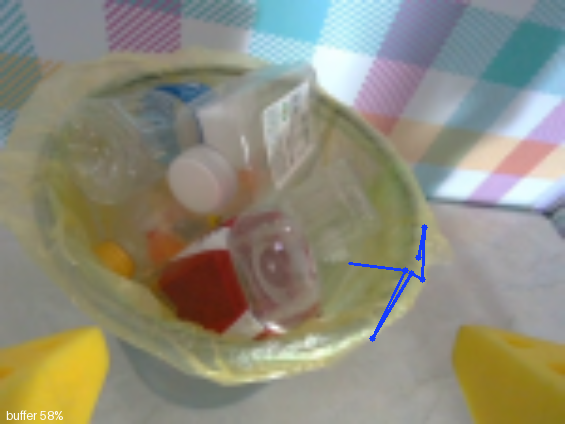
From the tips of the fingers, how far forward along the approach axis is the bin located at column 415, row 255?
12.0 cm.
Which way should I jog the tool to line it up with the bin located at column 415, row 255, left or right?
Right.
